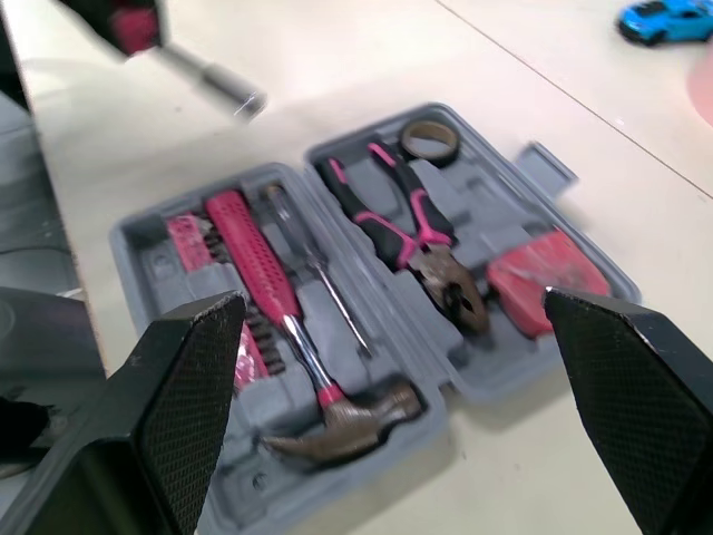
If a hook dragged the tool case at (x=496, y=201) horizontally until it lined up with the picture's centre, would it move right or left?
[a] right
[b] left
b
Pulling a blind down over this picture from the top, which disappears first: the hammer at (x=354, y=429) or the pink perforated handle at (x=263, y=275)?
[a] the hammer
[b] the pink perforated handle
b
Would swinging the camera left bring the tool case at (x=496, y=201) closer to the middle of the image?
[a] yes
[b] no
b
